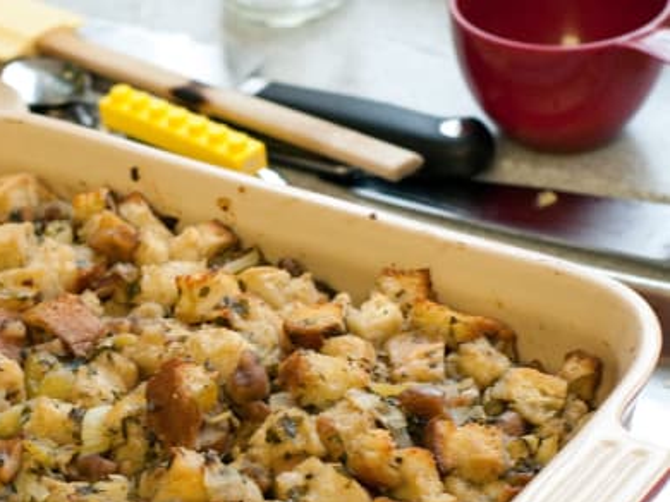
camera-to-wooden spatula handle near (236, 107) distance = 107.5 cm
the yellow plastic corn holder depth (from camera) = 104.3 cm
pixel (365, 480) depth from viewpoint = 82.7 cm
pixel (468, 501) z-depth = 82.0 cm
